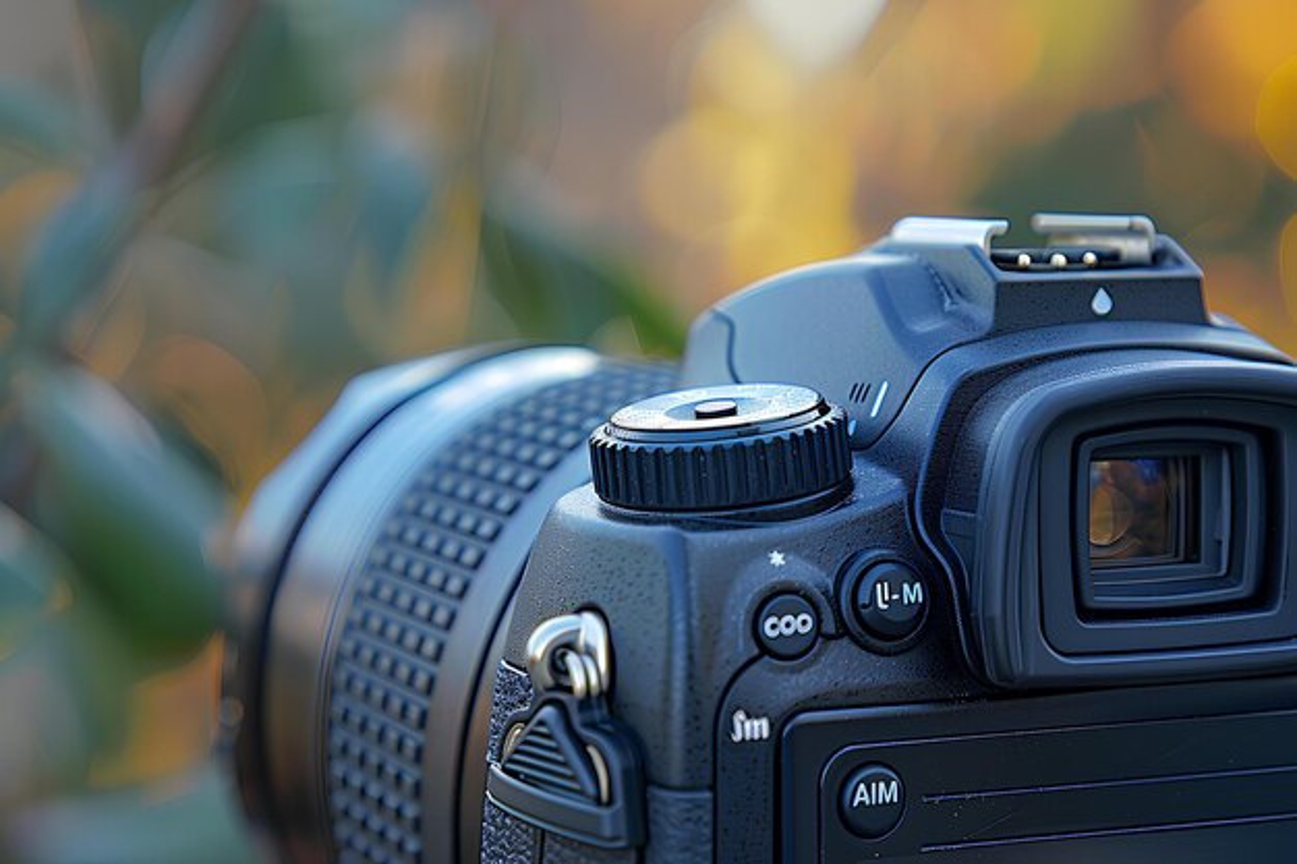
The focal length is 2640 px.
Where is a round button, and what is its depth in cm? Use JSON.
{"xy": [891, 601], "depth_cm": 23.7}
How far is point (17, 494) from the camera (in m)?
0.491
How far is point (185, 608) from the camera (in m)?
0.474
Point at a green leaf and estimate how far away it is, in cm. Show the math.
Pixel: (127, 510)
Edges: (40, 367), (202, 643)
Size in pixels = sqrt((202 - 40)**2 + (643 - 367)**2) = 320 px
True size ~ 5.6 cm
Distance = focal length * true size / size in pixels = 2640 * 5.6 / 320 = 46.2 cm
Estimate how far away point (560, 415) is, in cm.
31.7
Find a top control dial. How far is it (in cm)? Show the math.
Pixel: (722, 448)
Edges: (591, 461), (846, 438)
Size in pixels = sqrt((846 - 591)**2 + (461 - 438)**2) = 256 px
True size ~ 2.3 cm
Distance = focal length * true size / size in pixels = 2640 * 2.3 / 256 = 23.7 cm
